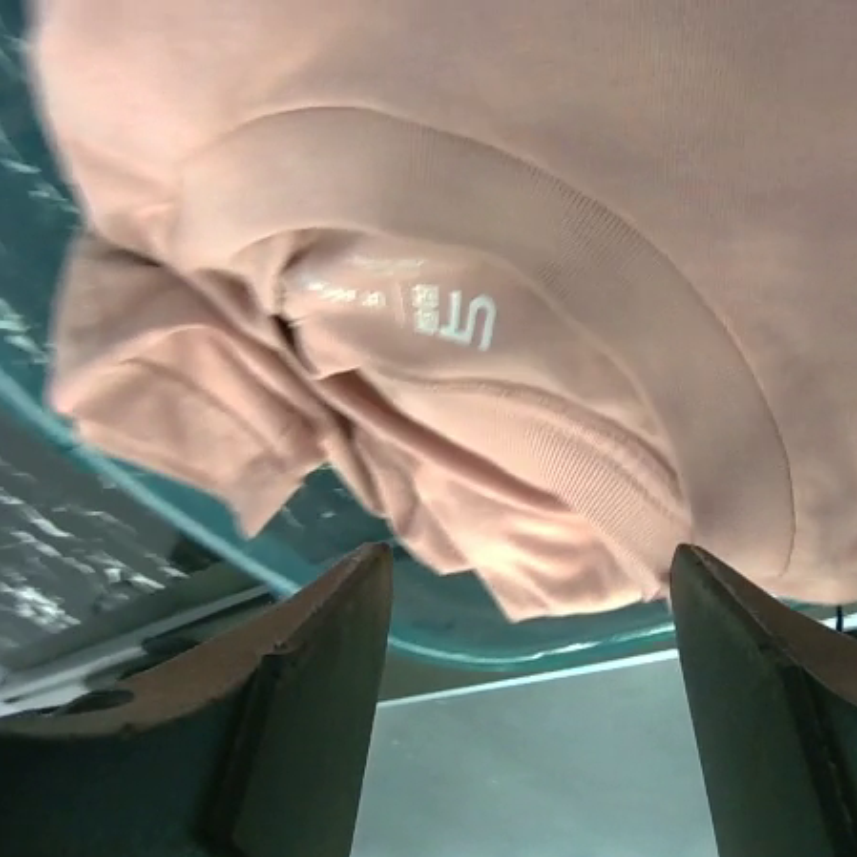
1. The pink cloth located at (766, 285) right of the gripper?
yes
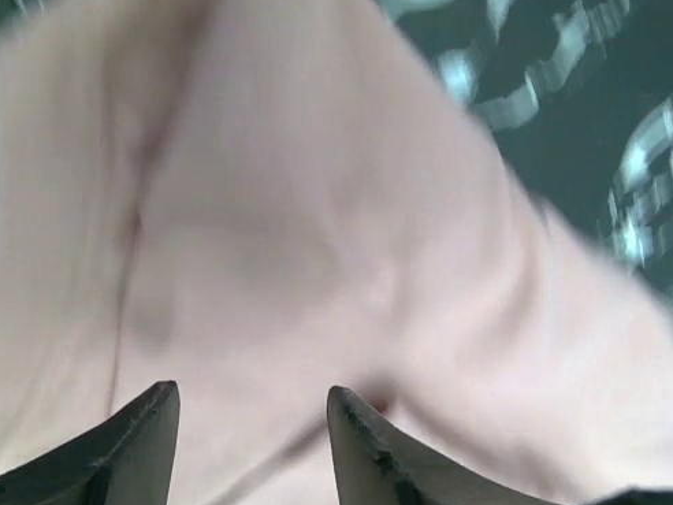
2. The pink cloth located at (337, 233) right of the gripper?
yes
